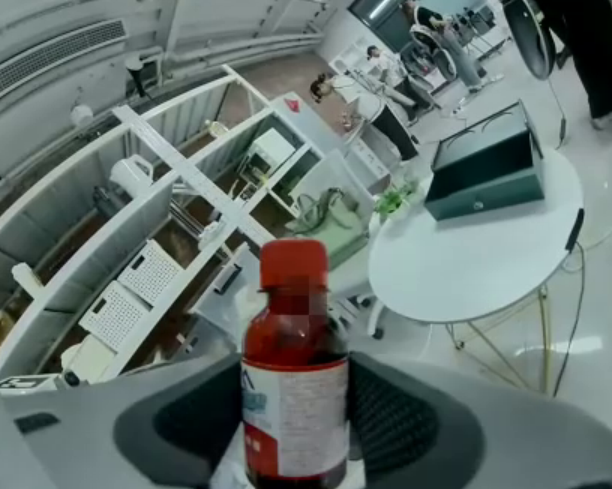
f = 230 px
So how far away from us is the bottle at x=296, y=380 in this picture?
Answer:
About 7.8 centimetres.
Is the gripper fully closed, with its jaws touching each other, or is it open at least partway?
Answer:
The gripper is open at least partway, as its jaws are apart on either side of a bottle.
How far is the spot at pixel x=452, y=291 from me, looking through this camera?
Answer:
About 34.0 centimetres.
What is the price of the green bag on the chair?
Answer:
The price of the green bag cannot be determined from the photo.
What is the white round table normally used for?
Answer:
Placing items on its surface
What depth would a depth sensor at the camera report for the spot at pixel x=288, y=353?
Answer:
About 8.0 centimetres.
